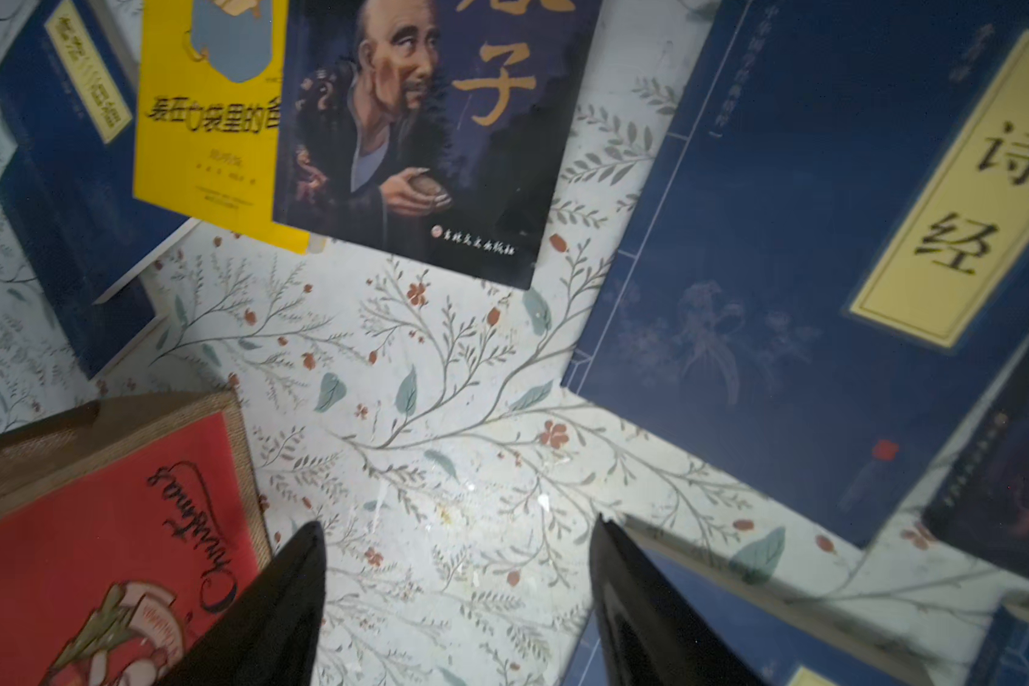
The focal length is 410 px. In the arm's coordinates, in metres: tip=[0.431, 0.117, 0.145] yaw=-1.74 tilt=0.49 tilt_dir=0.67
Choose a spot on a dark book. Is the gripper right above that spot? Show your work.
Dark book: pixel (836, 274)
Going straight down, the gripper lands at: (559, 384)
Gap right in the picture: about 0.107 m
Gap up in the picture: about 0.056 m
Picture right, in the arm's axes = (cos(yaw), sin(yaw)) = (cos(-1.74), sin(-1.74)) = (-0.168, -0.986)
Picture up, in the arm's axes = (-sin(yaw), cos(yaw)) = (0.986, -0.168)
Move = gap right * picture right + gap up * picture up = 0.107 * (-0.168, -0.986) + 0.056 * (0.986, -0.168) = (0.037, -0.115) m
New position = tip + move = (0.431, 0.117) + (0.037, -0.115) = (0.468, 0.002) m
Length of the move = sqrt(0.037^2 + (-0.115)^2) = 0.121 m
Lined up (within 0.02 m)? 0.121 >= 0.02, so no
